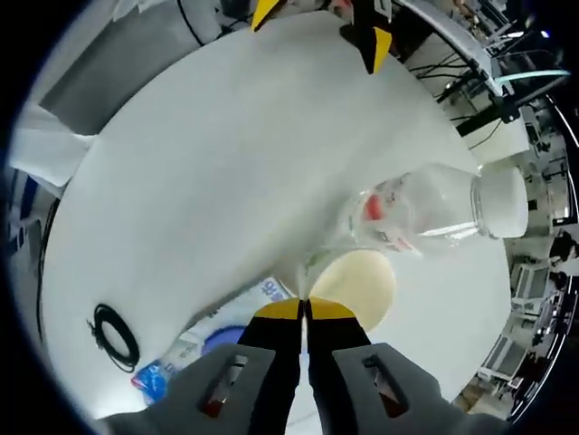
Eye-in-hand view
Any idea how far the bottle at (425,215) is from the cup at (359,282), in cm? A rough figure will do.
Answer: 6 cm
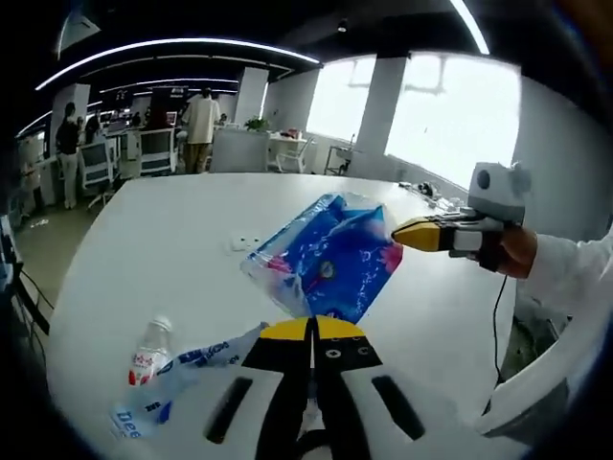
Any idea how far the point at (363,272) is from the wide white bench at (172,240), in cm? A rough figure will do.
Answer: 43 cm
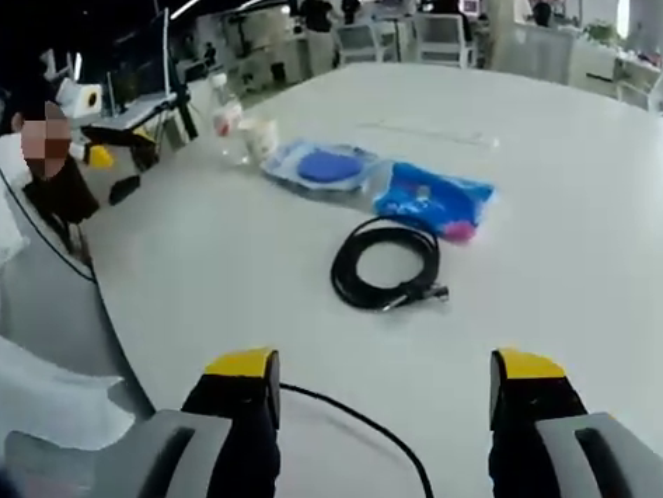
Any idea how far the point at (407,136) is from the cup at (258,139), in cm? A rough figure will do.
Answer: 26 cm
